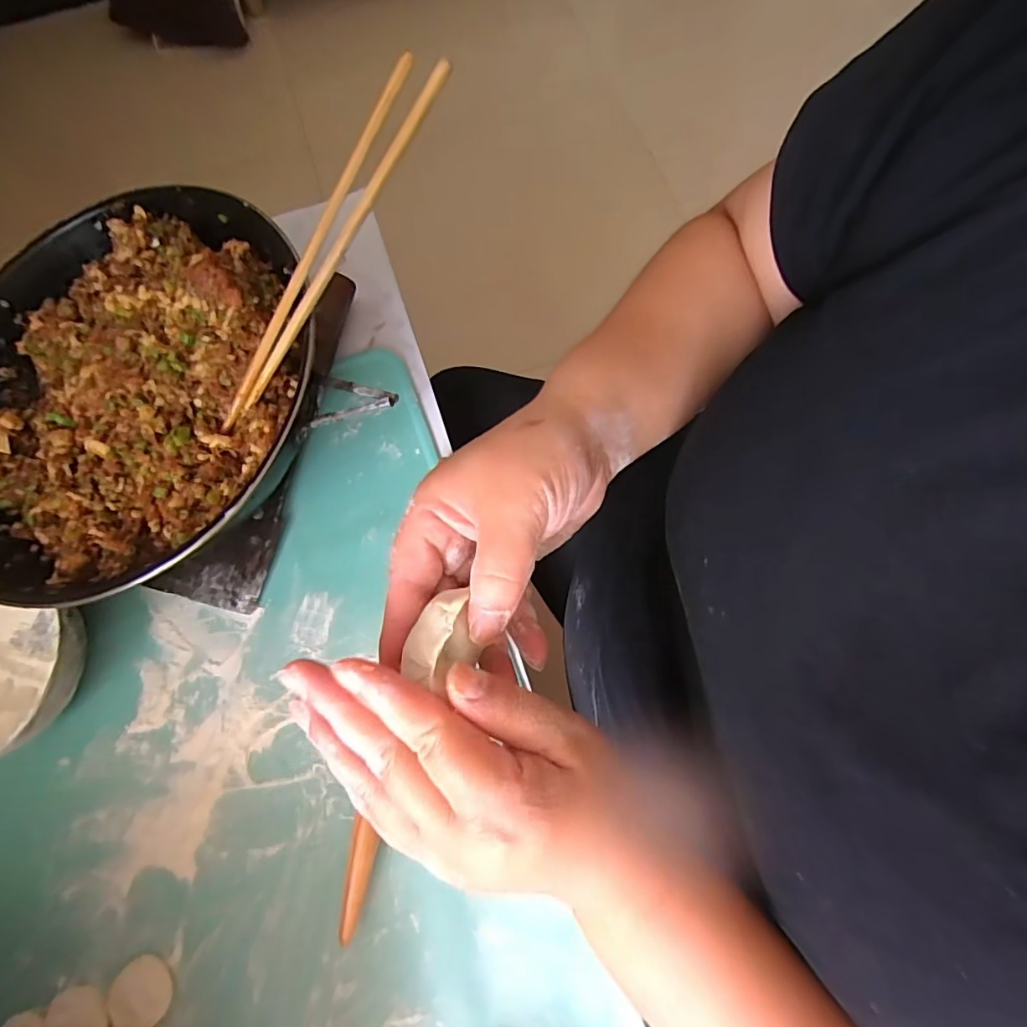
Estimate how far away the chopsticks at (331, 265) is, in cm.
31.7
